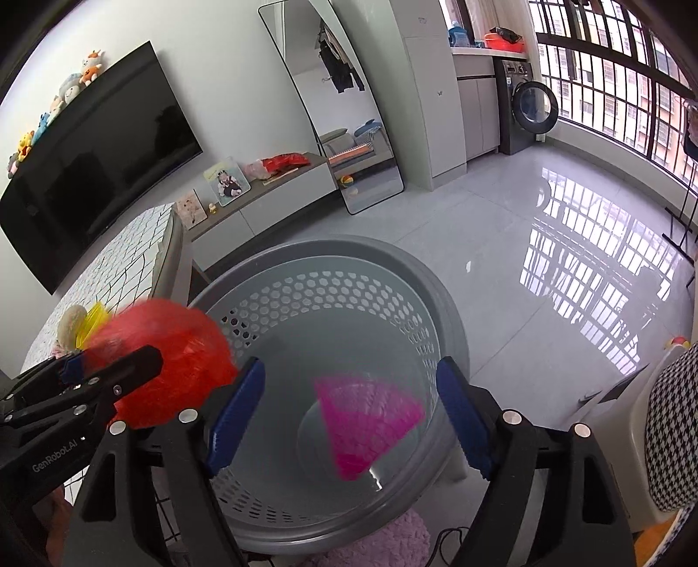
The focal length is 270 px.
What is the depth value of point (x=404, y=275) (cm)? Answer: 20 cm
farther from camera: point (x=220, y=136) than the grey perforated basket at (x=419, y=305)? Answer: yes
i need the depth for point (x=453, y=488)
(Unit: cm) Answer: 49 cm
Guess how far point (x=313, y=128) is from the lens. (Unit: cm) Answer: 124 cm
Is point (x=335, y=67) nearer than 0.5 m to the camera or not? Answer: no
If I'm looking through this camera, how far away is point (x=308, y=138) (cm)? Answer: 139 cm
